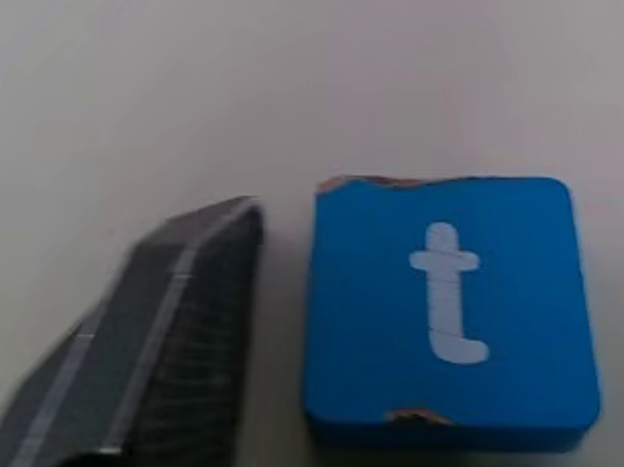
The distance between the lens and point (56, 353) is 7 cm.
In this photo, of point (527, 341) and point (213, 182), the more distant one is point (213, 182).
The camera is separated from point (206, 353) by 8 cm.
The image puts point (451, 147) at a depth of 11 cm.
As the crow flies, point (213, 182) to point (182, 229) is 2 cm.
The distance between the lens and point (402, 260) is 9 cm.
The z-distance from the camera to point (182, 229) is 9 cm.
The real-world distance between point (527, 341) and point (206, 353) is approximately 3 cm.
